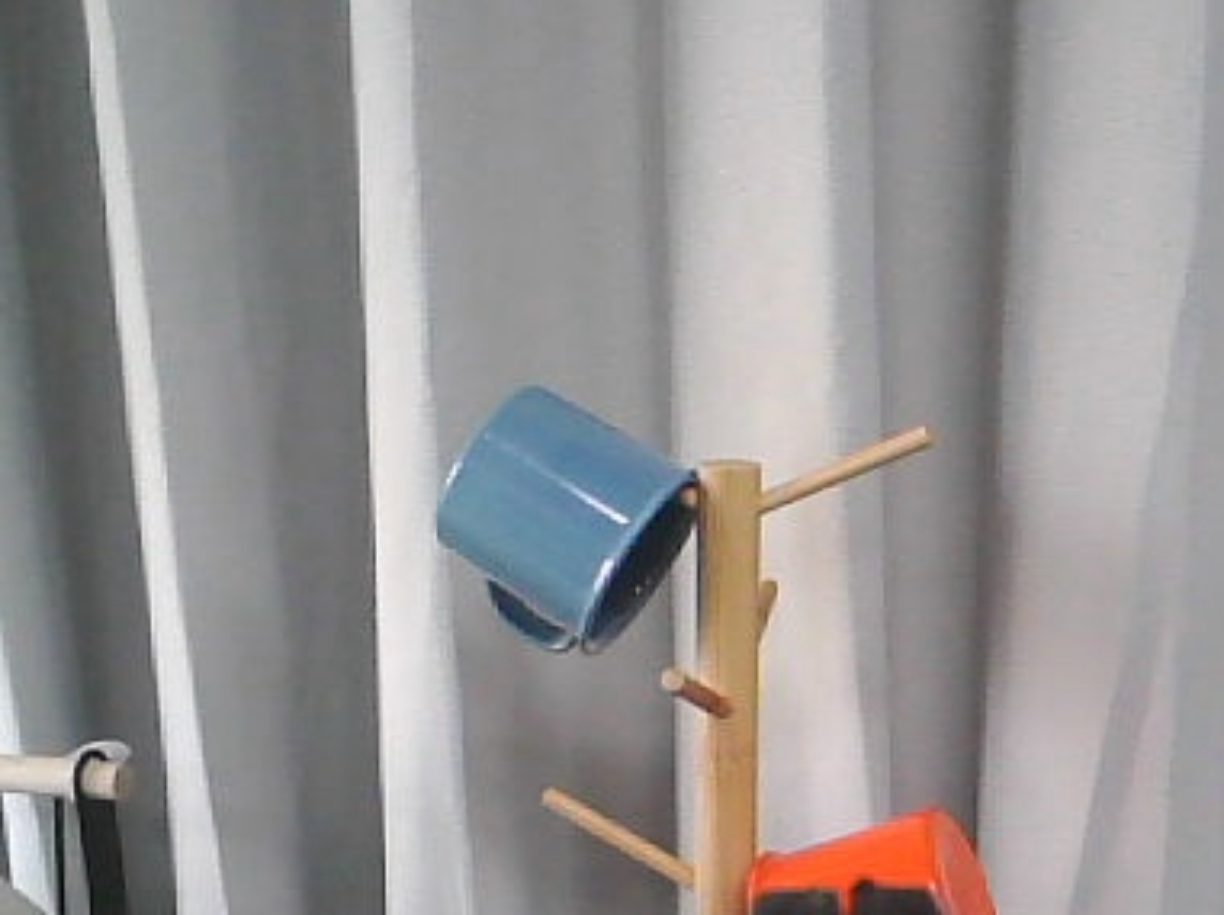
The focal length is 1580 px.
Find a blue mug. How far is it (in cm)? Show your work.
Pixel: (567, 512)
Endpoints: (453, 466), (660, 583)
Size in pixels = sqrt((660 - 453)^2 + (583 - 466)^2) = 238 px
True size ≈ 8.3 cm
Distance from the camera = focal length * true size / size in pixels = 1580 * 8.3 / 238 = 55.1 cm
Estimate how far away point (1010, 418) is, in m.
0.637
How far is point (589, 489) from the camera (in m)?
0.543
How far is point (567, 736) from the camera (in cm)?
72.0
